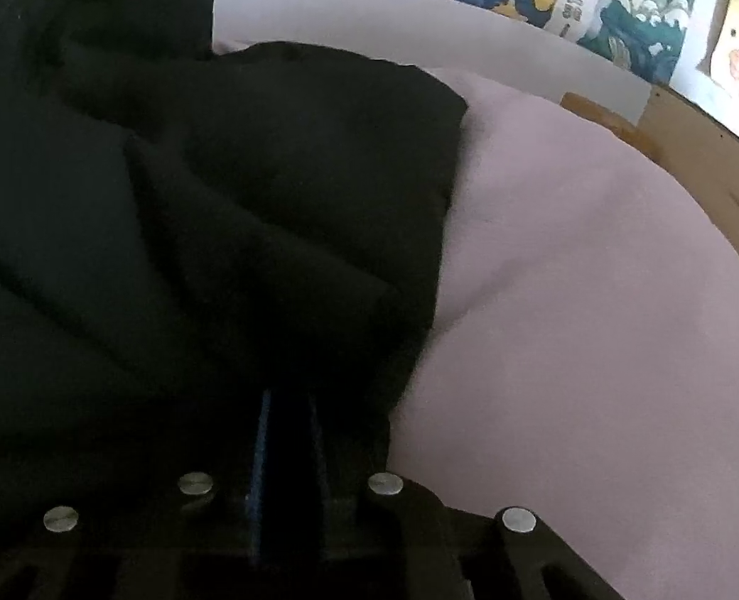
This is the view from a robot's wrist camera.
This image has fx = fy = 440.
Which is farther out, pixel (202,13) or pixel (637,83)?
Comparing pixel (637,83) and pixel (202,13), the more distant object is pixel (637,83).
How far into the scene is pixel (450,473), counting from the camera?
Along the camera's viewing axis, pixel (450,473) is 9.6 cm out.
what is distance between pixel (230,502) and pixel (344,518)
The distance of pixel (230,502) from pixel (344,518) is about 2.1 cm.
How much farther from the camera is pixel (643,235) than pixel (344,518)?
Pixel (643,235) is more remote from the camera than pixel (344,518) by 6.9 cm.
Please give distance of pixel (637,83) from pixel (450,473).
The distance from pixel (637,83) to pixel (450,473) is 41.9 cm.
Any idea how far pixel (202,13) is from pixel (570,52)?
Measured point to point, pixel (202,13) and pixel (570,52) are 30.8 cm apart.
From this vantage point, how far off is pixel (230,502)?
The distance between the lens and pixel (230,502) is 6.9 cm.
